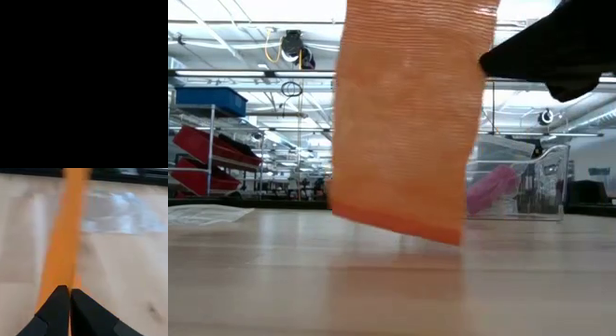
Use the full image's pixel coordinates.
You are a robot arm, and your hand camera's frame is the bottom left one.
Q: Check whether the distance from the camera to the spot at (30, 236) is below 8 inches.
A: no
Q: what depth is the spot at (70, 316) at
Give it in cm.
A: Depth: 9.2 centimeters.
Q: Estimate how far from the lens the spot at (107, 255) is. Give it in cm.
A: The depth is 33.8 centimeters.
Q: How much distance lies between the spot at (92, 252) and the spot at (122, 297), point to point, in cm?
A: About 8.4 centimeters.
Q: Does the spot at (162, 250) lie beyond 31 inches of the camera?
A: no
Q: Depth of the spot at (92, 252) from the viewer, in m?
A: Depth: 0.337 meters.
